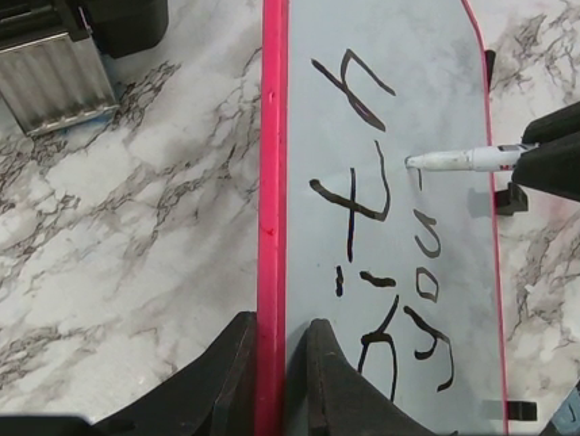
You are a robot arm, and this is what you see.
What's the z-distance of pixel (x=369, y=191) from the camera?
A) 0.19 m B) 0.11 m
A
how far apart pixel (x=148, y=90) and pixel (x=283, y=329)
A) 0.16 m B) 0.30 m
B
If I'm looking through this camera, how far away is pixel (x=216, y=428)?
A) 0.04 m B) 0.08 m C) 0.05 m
B
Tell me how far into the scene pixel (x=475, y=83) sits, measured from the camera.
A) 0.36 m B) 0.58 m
A
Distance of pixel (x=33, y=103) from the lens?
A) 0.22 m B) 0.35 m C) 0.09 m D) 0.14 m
B
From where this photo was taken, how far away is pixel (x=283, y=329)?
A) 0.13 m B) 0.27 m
A
